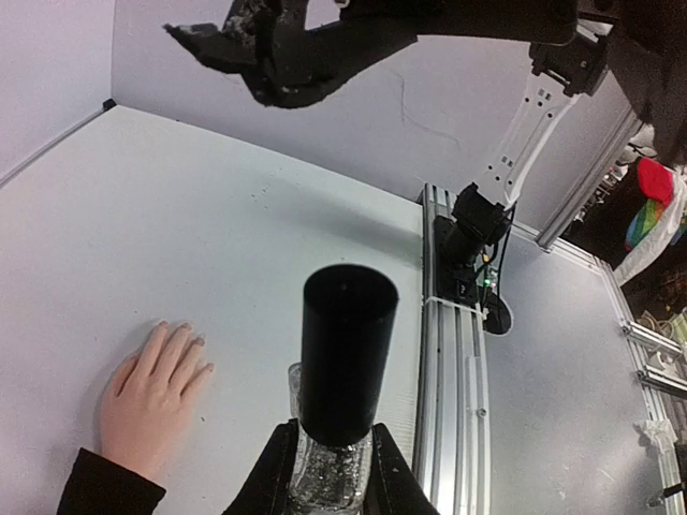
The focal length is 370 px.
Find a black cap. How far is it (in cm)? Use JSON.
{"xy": [351, 300], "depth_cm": 5.5}
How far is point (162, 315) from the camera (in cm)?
38.7
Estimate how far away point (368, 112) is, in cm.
65.1
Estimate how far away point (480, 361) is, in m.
0.457
